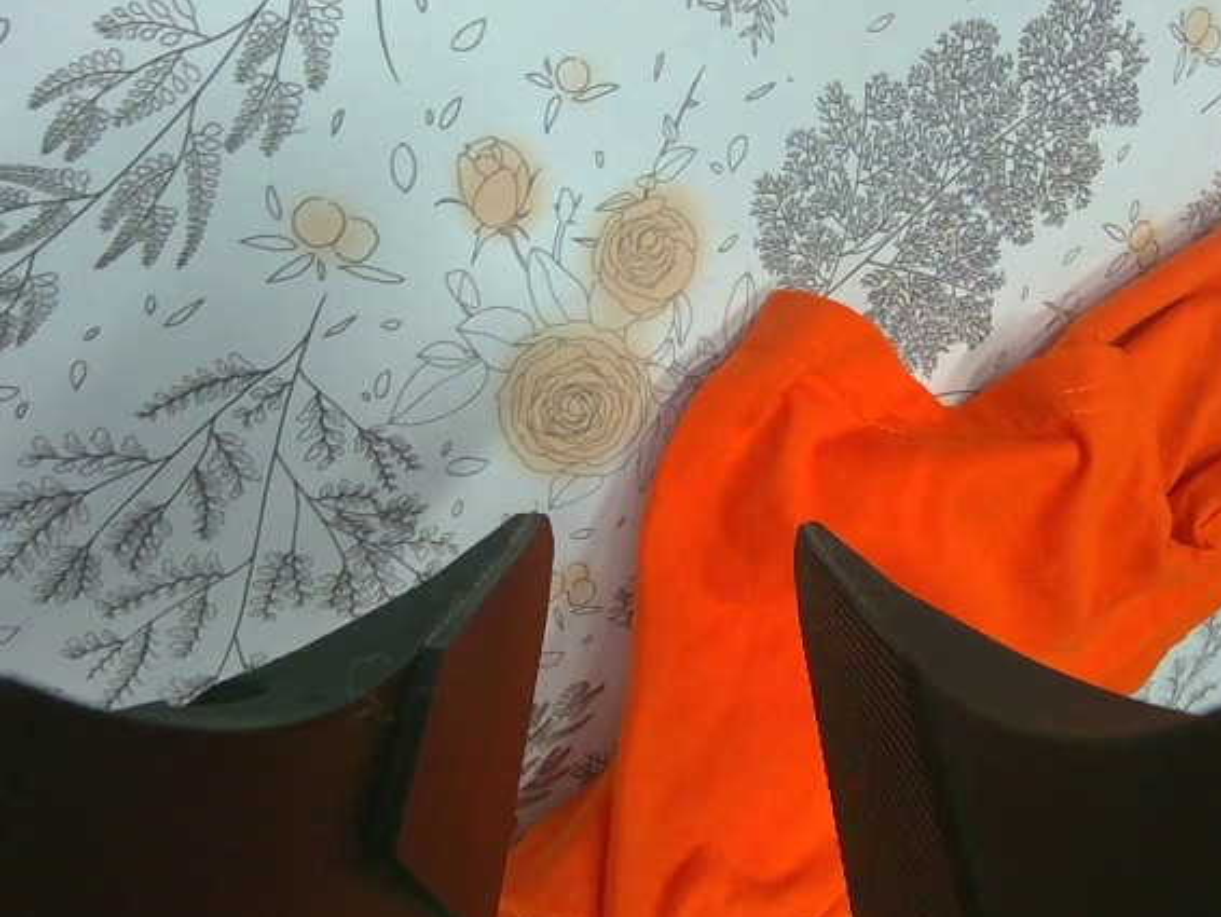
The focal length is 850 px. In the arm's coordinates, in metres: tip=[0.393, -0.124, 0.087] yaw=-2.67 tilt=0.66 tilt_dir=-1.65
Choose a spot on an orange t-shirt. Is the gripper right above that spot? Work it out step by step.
Orange t-shirt: pixel (1081, 512)
Where the gripper would land: (559, 419)
Offset right in the image ≈ 0.140 m
Offset up in the image ≈ -0.032 m
Image right, in the arm's axes = (cos(yaw), sin(yaw)) = (cos(-2.67), sin(-2.67)) = (-0.891, -0.454)
Image up, in the arm's axes = (-sin(yaw), cos(yaw)) = (0.454, -0.891)
Move = offset right · image right + offset up · image up = 0.140 · (-0.891, -0.454) + (-0.032) · (0.454, -0.891) = (-0.139, -0.035) m
New position = tip + move = (0.393, -0.124) + (-0.139, -0.035) = (0.254, -0.159) m
Distance to move = √((-0.139)² + (-0.035)²) = 0.143 m
Lined up (within 0.02 m)? 0.143 ≥ 0.02, so no
